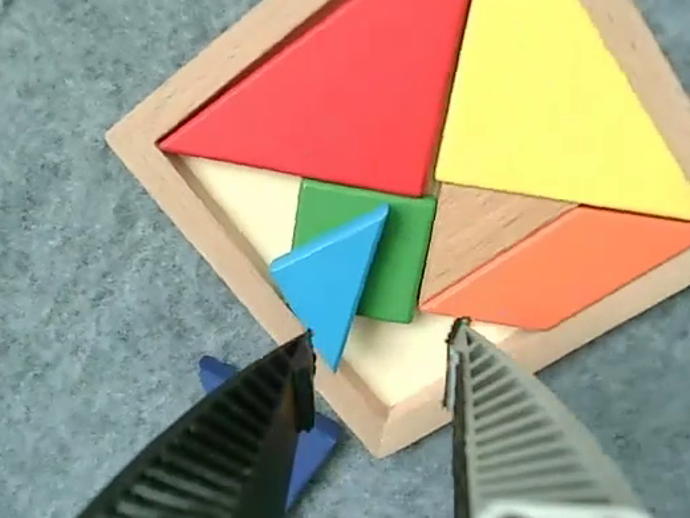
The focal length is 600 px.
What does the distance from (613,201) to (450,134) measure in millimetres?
43

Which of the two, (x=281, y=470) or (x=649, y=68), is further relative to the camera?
(x=649, y=68)

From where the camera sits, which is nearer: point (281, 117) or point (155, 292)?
point (281, 117)

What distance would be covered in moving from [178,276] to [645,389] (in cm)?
13.9

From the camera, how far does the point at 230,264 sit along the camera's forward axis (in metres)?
0.163

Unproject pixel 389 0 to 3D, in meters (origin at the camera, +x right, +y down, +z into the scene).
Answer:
(0.010, -0.059, 0.139)

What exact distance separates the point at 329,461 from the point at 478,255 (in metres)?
0.085

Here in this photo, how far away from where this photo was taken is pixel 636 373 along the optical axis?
0.171m

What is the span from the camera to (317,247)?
0.152 metres

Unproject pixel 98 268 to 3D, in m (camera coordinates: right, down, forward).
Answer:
(-0.072, 0.003, 0.176)

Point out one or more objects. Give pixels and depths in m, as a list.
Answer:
- orange parallelogram (560, 270): 0.154 m
- yellow triangle (547, 89): 0.141 m
- red triangle (348, 89): 0.145 m
- green square (394, 262): 0.157 m
- wood-coloured triangle (481, 230): 0.153 m
- light blue triangle (328, 275): 0.153 m

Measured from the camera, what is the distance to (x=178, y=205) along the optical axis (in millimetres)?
159

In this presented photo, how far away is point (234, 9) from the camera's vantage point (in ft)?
0.494

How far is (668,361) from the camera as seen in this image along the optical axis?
0.170m

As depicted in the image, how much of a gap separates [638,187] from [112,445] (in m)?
0.174

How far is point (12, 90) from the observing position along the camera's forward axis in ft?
0.528

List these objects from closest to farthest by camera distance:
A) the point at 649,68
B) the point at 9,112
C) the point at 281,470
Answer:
the point at 281,470 < the point at 649,68 < the point at 9,112

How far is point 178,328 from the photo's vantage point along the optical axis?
0.180 meters
